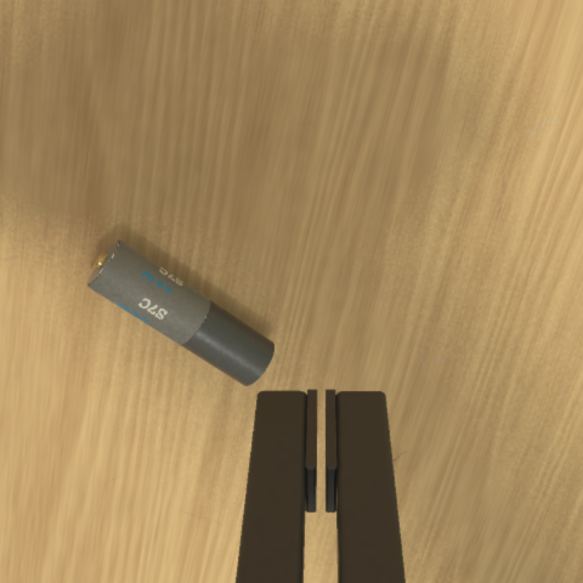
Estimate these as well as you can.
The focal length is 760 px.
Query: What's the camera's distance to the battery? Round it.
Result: 19 centimetres
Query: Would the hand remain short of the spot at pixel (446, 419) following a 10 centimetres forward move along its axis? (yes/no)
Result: No
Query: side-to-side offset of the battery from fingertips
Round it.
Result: 4 centimetres to the left
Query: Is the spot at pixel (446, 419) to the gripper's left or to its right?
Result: Right
